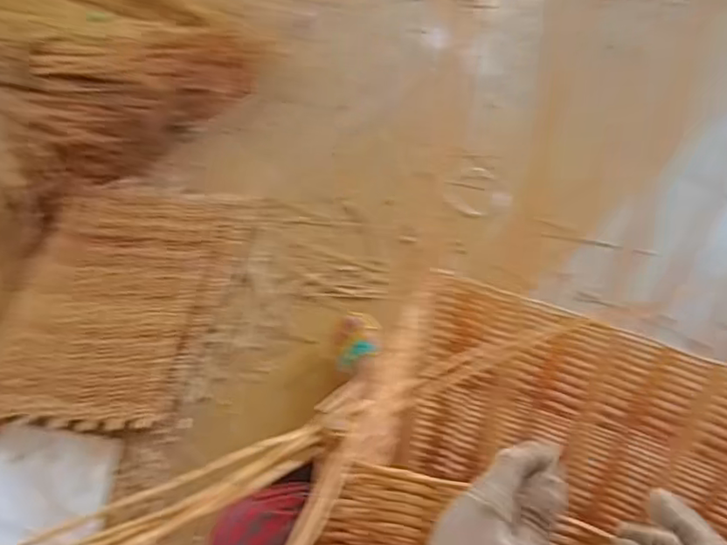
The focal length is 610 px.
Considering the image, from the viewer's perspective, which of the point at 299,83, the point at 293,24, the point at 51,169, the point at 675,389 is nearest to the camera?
the point at 675,389

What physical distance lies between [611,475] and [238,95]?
1.168 metres

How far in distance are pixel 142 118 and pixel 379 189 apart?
0.544 metres

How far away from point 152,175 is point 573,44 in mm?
1223

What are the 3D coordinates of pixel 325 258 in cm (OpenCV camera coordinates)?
(-7.8, -2.8, 123.5)

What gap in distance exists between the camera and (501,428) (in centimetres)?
85.9

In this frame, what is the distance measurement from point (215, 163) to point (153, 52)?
268mm

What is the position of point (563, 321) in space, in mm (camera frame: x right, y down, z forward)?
(239, 59, 751)

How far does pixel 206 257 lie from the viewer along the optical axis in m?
1.193

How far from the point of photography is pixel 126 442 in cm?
98.3

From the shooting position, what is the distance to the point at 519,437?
85.4 cm

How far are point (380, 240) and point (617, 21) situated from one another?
102.5 cm

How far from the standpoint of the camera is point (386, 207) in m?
1.309

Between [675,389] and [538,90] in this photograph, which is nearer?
[675,389]

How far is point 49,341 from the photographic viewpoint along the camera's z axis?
1.055m

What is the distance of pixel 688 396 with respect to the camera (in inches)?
29.69

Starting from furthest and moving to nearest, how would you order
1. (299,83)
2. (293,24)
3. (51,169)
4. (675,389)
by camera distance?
1. (293,24)
2. (299,83)
3. (51,169)
4. (675,389)

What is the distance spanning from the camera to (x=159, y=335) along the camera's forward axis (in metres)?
1.075

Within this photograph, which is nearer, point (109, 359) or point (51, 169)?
point (109, 359)

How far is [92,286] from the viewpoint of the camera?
1.144 m

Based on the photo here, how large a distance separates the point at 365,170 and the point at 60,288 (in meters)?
0.673

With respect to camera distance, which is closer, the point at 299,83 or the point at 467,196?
the point at 467,196

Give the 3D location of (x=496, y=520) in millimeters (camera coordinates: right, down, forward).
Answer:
(91, 170, 427)
